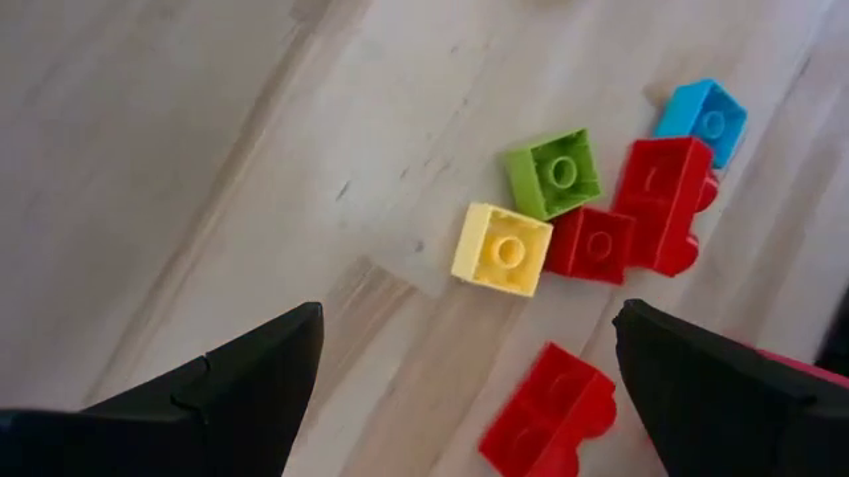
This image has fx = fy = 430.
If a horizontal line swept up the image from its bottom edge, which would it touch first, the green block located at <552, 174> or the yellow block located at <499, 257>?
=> the yellow block
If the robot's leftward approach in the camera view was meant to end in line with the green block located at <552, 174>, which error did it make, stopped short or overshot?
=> overshot
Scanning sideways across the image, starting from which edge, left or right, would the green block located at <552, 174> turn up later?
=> left
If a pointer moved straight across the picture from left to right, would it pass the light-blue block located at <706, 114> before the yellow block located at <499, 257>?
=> no
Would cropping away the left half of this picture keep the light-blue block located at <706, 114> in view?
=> yes
